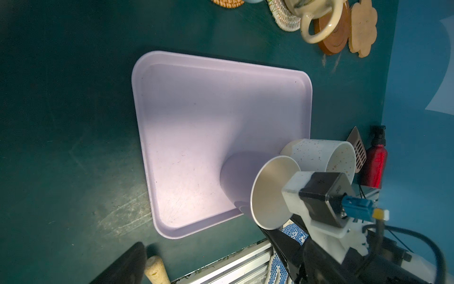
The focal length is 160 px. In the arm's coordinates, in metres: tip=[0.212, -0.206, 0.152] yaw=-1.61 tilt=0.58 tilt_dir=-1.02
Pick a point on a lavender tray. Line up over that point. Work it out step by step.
Lavender tray: pixel (196, 110)
Spot straight below the gripper: (173, 181)
Error right in the picture ≈ 0.036 m
Error up in the picture ≈ 0.088 m
Picture right, in the arm's axes = (cos(yaw), sin(yaw)) = (cos(-1.61), sin(-1.61)) = (-0.039, -0.999)
Picture up, in the arm's axes = (-sin(yaw), cos(yaw)) = (0.999, -0.039)
Move = error right * picture right + error up * picture up = 0.036 * (-0.039, -0.999) + 0.088 * (0.999, -0.039) = (0.087, -0.039) m
New position = tip + move = (0.212, -0.206) + (0.087, -0.039) = (0.299, -0.245) m
Length of the move = sqrt(0.087^2 + (-0.039)^2) = 0.095 m
Already lined up (within 0.02 m)? 0.095 >= 0.02, so no
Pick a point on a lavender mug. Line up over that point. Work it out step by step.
Lavender mug: pixel (236, 177)
Spot straight below the gripper: (173, 181)
Error right in the picture ≈ 0.072 m
Error up in the picture ≈ 0.007 m
Picture right, in the arm's axes = (cos(yaw), sin(yaw)) = (cos(-1.61), sin(-1.61)) = (-0.039, -0.999)
Picture up, in the arm's axes = (-sin(yaw), cos(yaw)) = (0.999, -0.039)
Move = error right * picture right + error up * picture up = 0.072 * (-0.039, -0.999) + 0.007 * (0.999, -0.039) = (0.004, -0.072) m
New position = tip + move = (0.212, -0.206) + (0.004, -0.072) = (0.216, -0.278) m
Length of the move = sqrt(0.004^2 + (-0.072)^2) = 0.072 m
Already lined up (within 0.02 m)? 0.072 >= 0.02, so no
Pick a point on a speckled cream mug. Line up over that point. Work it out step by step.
Speckled cream mug: pixel (310, 153)
Spot straight below the gripper: (173, 181)
Error right in the picture ≈ 0.192 m
Error up in the picture ≈ 0.031 m
Picture right, in the arm's axes = (cos(yaw), sin(yaw)) = (cos(-1.61), sin(-1.61)) = (-0.039, -0.999)
Picture up, in the arm's axes = (-sin(yaw), cos(yaw)) = (0.999, -0.039)
Move = error right * picture right + error up * picture up = 0.192 * (-0.039, -0.999) + 0.031 * (0.999, -0.039) = (0.023, -0.193) m
New position = tip + move = (0.212, -0.206) + (0.023, -0.193) = (0.235, -0.399) m
Length of the move = sqrt(0.023^2 + (-0.193)^2) = 0.194 m
Already lined up (within 0.02 m)? 0.194 >= 0.02, so no
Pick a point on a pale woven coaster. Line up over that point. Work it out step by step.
Pale woven coaster: pixel (282, 19)
Spot straight below the gripper: (173, 181)
Error right in the picture ≈ 0.185 m
Error up in the picture ≈ 0.229 m
Picture right, in the arm's axes = (cos(yaw), sin(yaw)) = (cos(-1.61), sin(-1.61)) = (-0.039, -0.999)
Picture up, in the arm's axes = (-sin(yaw), cos(yaw)) = (0.999, -0.039)
Move = error right * picture right + error up * picture up = 0.185 * (-0.039, -0.999) + 0.229 * (0.999, -0.039) = (0.222, -0.194) m
New position = tip + move = (0.212, -0.206) + (0.222, -0.194) = (0.434, -0.400) m
Length of the move = sqrt(0.222^2 + (-0.194)^2) = 0.295 m
Already lined up (within 0.02 m)? 0.295 >= 0.02, so no
